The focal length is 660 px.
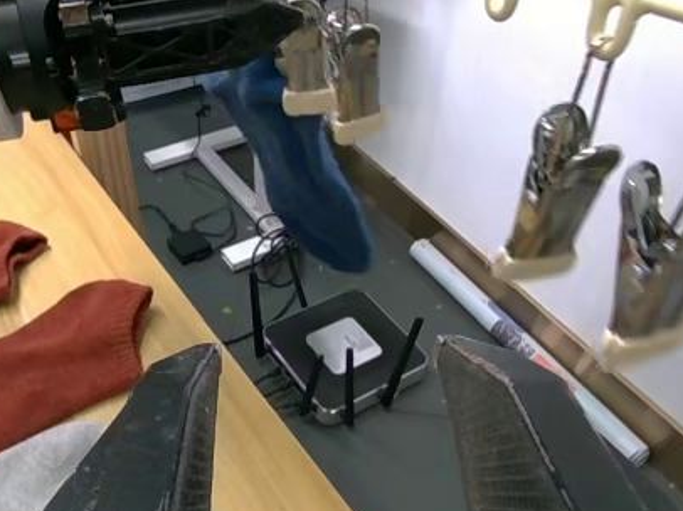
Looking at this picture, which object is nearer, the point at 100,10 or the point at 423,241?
the point at 100,10

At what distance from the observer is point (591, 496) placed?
0.212 feet

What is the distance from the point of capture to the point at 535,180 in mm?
217

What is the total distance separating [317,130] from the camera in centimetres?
33.9

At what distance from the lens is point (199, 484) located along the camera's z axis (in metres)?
0.075

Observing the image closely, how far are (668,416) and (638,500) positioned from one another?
114.4 cm

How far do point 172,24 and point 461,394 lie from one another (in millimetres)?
189

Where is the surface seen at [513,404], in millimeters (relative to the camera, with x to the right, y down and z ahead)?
(20, 17, 77)

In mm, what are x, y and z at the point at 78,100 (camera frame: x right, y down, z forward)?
(-98, -58, 238)

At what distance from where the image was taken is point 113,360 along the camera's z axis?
0.397 metres

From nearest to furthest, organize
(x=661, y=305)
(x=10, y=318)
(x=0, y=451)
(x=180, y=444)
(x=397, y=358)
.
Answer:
(x=180, y=444) < (x=661, y=305) < (x=0, y=451) < (x=10, y=318) < (x=397, y=358)

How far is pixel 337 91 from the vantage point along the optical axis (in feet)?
0.925

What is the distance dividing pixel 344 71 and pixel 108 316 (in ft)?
0.783

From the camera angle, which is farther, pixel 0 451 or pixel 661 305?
pixel 0 451

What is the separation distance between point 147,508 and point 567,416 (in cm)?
4.6

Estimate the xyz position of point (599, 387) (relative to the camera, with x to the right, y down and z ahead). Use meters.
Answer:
(0.434, 0.224, 1.149)

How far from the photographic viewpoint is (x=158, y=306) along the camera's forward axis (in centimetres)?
44.0

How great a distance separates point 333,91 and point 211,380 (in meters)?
0.214

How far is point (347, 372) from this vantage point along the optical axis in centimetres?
105.6

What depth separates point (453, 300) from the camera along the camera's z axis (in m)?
1.337

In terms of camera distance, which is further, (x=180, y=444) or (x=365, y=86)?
(x=365, y=86)

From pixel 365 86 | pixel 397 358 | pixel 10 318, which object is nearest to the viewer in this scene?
pixel 365 86

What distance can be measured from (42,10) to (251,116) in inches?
4.76
